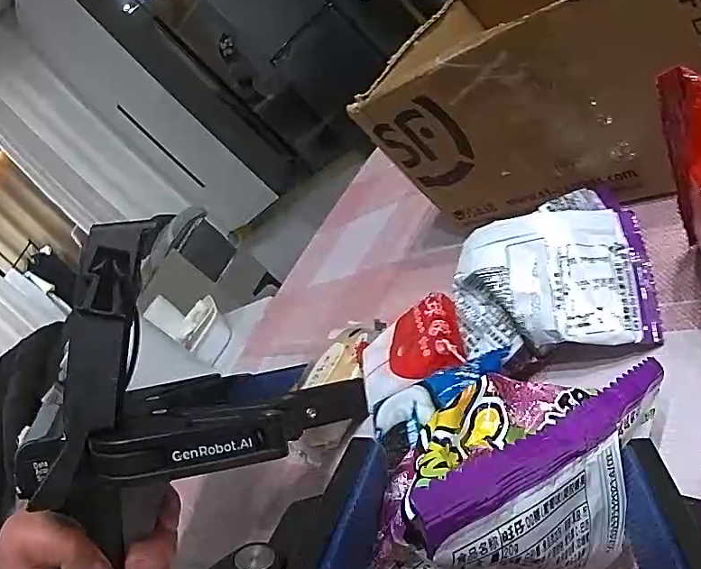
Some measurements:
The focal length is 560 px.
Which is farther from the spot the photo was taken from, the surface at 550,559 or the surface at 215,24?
The surface at 215,24.
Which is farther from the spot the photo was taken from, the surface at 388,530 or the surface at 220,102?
The surface at 220,102.
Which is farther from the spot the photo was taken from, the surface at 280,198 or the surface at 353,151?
The surface at 280,198.
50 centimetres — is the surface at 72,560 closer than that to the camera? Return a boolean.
True
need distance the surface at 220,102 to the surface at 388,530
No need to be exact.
340 centimetres.
